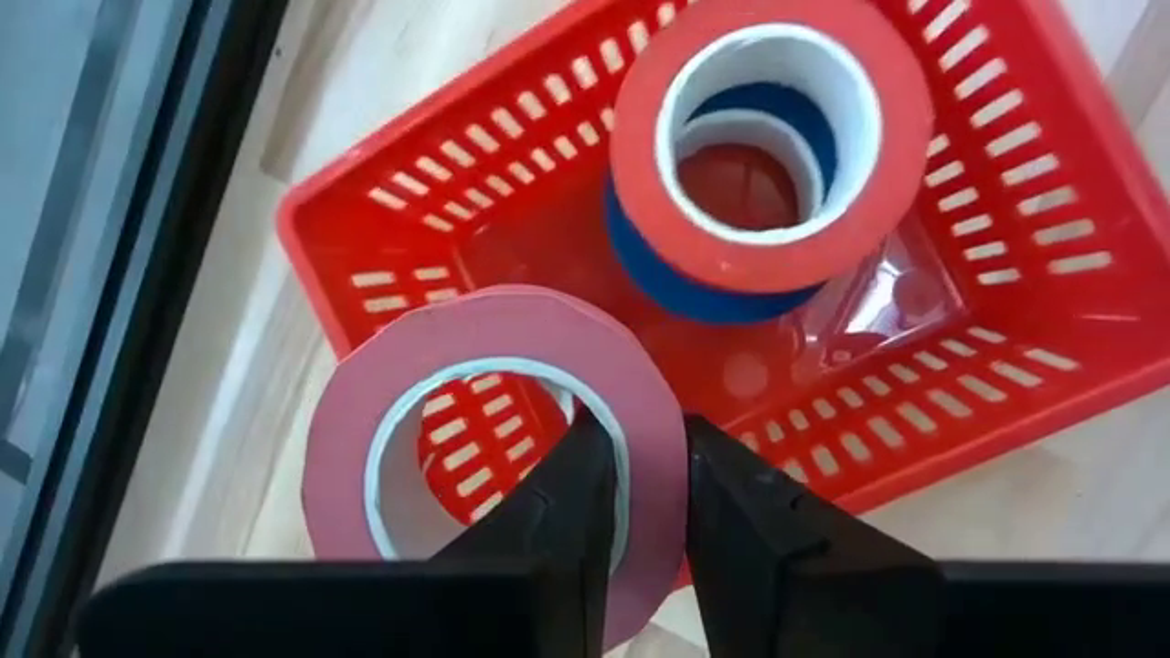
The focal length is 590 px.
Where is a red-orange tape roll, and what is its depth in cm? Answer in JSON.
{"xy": [823, 46], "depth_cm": 11.7}
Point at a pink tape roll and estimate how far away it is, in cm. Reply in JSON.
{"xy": [525, 329], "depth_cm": 9.2}
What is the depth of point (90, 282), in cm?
19.6
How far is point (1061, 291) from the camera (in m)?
0.124
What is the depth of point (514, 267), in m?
0.186
